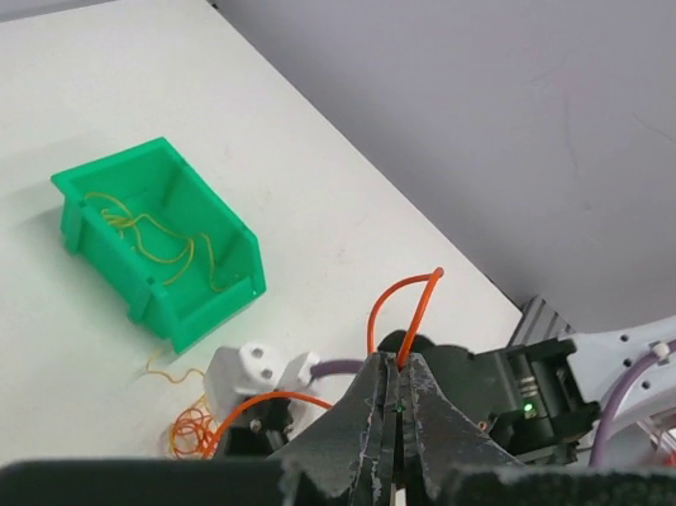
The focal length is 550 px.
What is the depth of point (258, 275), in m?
0.568
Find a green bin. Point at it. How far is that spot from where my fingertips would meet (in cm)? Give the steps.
Where the fingertips would meet: at (401, 364), depth ≈ 14.9 cm
Green bin: at (151, 227), depth ≈ 57.3 cm
Ahead = object depth − fingertip depth = 57.3 − 14.9 = 42.4 cm
Right of the fingertips ≈ -26.6 cm
Down from the fingertips ≈ -9.1 cm
Total distance = √(ahead² + right² + down²) = √(42.4² + (-26.6)² + (-9.1)²) = 50.9 cm
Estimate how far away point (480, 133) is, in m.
0.795
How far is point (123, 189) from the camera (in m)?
0.529
